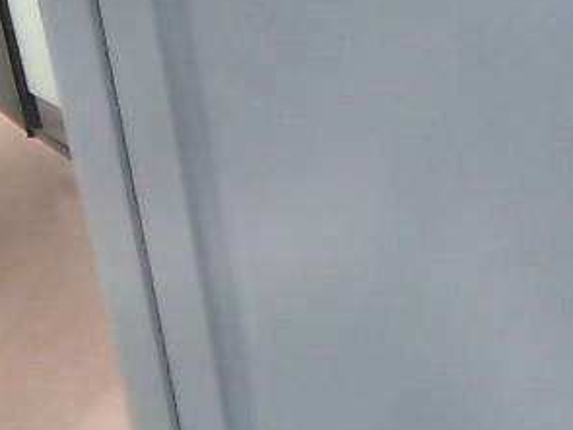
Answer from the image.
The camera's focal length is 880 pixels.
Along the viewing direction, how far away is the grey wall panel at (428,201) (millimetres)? The grey wall panel at (428,201) sits about 401 millimetres away.
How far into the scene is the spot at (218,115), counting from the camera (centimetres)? Its depth is about 39.5 centimetres.
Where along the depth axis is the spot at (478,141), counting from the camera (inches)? Approximately 15.3 inches.
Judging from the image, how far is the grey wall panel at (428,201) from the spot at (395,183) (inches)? 0.7 inches
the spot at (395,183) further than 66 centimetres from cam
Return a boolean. false
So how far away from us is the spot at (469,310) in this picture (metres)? 0.418 metres.
